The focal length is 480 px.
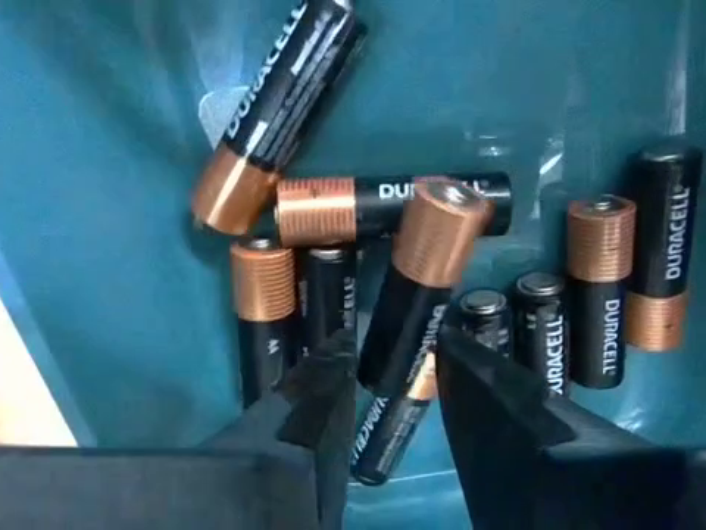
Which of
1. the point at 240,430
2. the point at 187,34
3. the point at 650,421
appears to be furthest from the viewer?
the point at 650,421

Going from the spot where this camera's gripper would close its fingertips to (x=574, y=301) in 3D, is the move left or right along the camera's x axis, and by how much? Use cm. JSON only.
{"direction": "right", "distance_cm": 4.2}

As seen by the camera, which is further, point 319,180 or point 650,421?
point 650,421

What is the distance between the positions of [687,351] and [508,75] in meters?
0.09

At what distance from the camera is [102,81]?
87mm

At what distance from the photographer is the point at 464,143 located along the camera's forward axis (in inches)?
4.20

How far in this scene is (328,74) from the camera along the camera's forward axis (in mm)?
89

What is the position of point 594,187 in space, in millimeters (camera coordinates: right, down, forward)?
(57, -18, 112)

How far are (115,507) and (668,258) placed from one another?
0.384 feet

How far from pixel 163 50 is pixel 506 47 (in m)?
0.07

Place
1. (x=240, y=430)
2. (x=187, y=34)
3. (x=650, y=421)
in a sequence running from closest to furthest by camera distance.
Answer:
(x=240, y=430) < (x=187, y=34) < (x=650, y=421)

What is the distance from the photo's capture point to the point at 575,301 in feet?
0.38

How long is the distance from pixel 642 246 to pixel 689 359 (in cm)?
4.3

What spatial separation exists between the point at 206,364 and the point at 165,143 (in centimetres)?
5.4

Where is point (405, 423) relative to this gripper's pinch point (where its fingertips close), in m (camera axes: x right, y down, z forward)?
(0.002, 0.019, 0.009)

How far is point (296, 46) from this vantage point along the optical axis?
8.7 centimetres

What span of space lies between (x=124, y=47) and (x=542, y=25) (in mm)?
83

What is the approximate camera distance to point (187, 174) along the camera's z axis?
103 mm

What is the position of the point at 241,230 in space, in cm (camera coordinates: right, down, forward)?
(-2.3, -0.7, 10.0)

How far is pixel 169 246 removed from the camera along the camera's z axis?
0.10 metres

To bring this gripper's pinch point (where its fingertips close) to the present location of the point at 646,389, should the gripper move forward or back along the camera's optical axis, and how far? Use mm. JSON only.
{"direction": "forward", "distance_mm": 25}

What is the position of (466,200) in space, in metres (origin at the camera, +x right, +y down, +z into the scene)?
(0.021, -0.012, 0.089)

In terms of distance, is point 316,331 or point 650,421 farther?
point 650,421

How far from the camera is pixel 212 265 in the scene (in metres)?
0.11

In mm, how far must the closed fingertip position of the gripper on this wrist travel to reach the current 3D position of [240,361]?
38

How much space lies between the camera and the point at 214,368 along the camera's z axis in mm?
121

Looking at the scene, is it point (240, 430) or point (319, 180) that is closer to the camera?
point (240, 430)
